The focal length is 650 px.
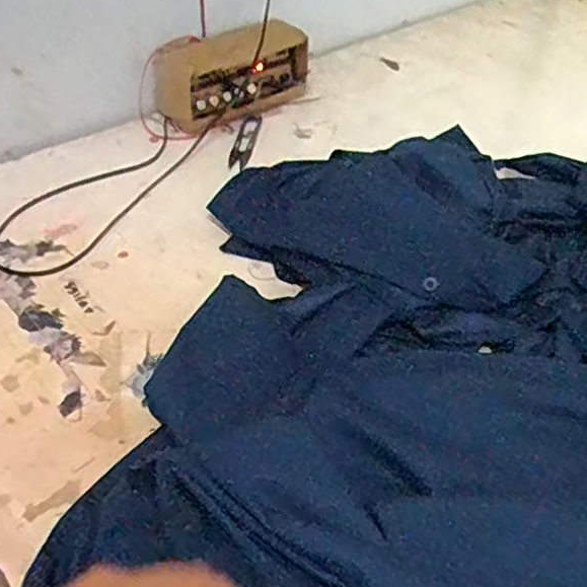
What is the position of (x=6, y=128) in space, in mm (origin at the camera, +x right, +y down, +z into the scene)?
(-310, -179, 719)

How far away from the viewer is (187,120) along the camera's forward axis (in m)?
0.76

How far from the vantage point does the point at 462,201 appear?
58.0 cm

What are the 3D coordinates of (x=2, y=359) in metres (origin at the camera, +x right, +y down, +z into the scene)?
(-0.228, 0.052, 0.520)

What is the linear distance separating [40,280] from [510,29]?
0.81m

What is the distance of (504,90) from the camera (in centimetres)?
86.7

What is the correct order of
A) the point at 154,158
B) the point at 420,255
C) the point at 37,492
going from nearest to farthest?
the point at 37,492 → the point at 420,255 → the point at 154,158

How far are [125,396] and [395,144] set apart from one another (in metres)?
0.36

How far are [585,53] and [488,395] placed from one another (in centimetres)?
69.5

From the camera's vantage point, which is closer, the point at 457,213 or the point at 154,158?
the point at 457,213

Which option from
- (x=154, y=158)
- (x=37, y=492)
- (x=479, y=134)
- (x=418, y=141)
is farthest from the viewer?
(x=479, y=134)

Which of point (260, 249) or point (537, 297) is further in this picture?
point (260, 249)

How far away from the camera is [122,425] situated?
0.47 m

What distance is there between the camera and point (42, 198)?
656 millimetres

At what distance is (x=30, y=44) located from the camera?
0.64 meters

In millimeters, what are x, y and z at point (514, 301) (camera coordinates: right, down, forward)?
(184, 7, 538)

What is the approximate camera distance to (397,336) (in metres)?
0.51

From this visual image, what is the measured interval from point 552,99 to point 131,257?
589 mm

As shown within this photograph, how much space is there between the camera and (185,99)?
748mm

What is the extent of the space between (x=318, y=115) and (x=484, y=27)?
39.3cm

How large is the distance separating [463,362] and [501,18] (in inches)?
30.04

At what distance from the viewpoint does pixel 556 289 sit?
537 millimetres

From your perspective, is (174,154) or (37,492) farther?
(174,154)
